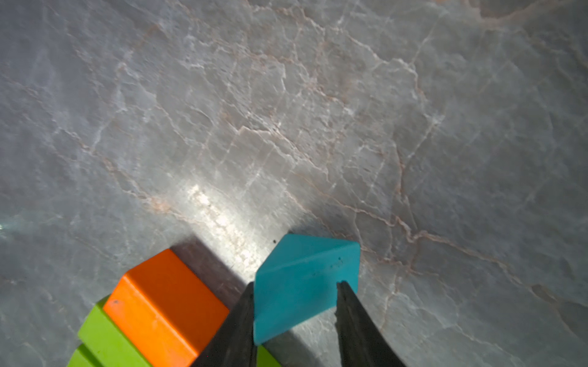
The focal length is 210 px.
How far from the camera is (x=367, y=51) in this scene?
0.324 ft

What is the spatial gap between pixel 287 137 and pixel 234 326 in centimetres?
8.1

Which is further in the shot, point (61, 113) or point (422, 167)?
point (61, 113)

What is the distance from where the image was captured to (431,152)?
3.86 inches

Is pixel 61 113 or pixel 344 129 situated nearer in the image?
pixel 344 129

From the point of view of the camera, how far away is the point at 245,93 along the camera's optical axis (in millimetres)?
114

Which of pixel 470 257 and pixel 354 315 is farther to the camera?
pixel 470 257

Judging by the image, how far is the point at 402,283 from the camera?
0.11 m

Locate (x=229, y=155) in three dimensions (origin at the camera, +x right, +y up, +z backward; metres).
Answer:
(-0.038, 0.013, -0.120)

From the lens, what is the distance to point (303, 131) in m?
0.11

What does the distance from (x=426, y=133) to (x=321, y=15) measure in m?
0.07

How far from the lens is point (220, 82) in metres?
0.12

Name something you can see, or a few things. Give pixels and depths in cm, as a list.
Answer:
- teal triangle [305, 264]: 8.8 cm
- orange brick [162, 302]: 11.0 cm

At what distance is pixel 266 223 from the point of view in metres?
0.12

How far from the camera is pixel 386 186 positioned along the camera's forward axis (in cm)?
10.4

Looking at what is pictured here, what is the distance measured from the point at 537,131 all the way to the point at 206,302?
185mm

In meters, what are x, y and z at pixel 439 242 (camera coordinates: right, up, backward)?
(0.071, -0.030, -0.102)
